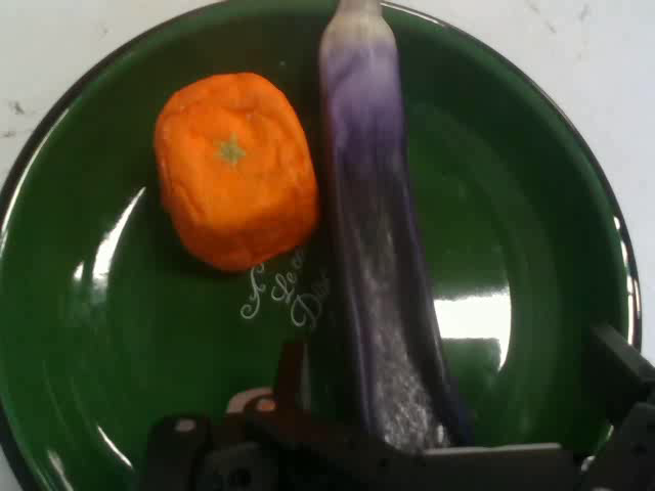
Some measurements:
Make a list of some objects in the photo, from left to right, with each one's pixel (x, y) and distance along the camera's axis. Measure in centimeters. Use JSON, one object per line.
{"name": "green plate", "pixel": [110, 328], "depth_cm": 22.6}
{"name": "purple eggplant", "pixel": [408, 398], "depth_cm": 19.7}

